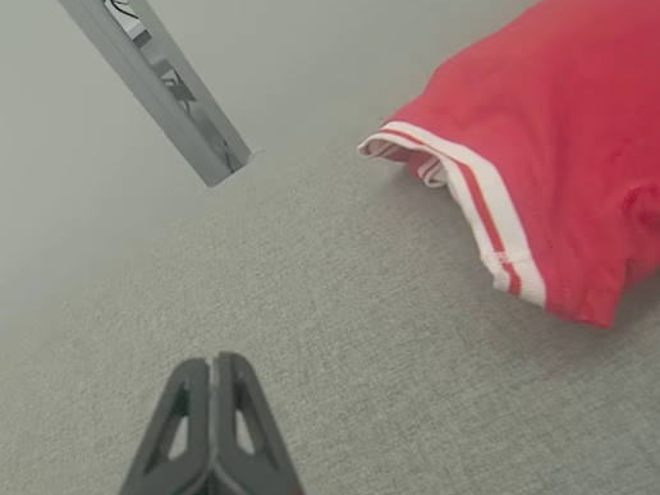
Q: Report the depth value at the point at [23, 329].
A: 47.8 cm
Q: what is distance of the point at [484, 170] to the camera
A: 24.4 cm
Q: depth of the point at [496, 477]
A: 21.2 cm
